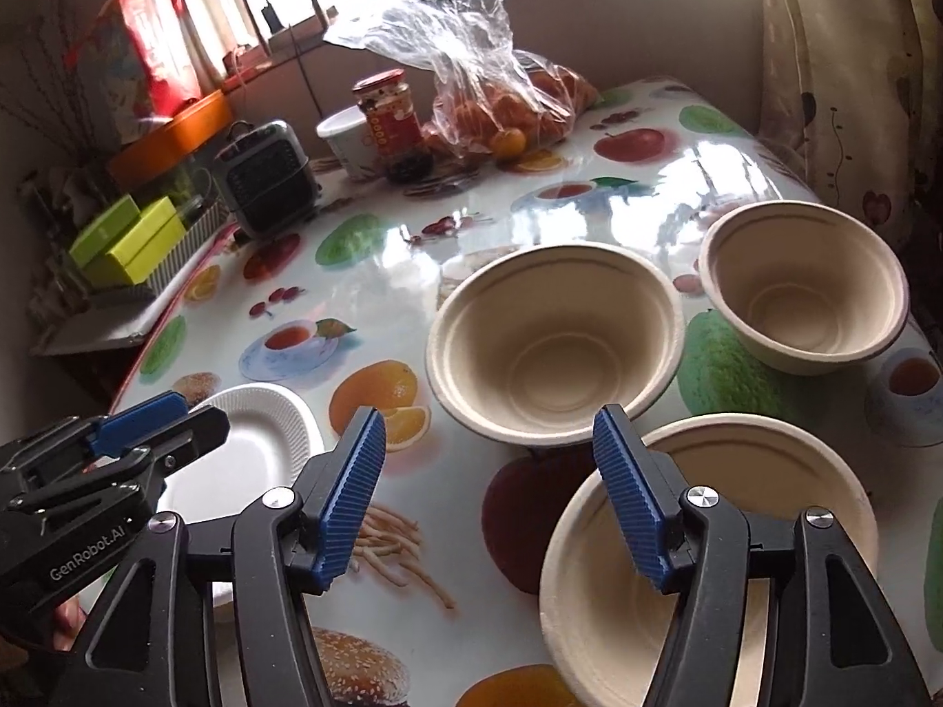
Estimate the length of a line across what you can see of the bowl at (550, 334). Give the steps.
Physical size ≈ 12.6 cm
Opposite edges: (425, 358), (683, 333)
Size in the image = √((683 - 425)² + (358 - 333)²) = 259 px
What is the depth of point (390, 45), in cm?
46.2
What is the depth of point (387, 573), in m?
0.179
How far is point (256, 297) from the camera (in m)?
0.402
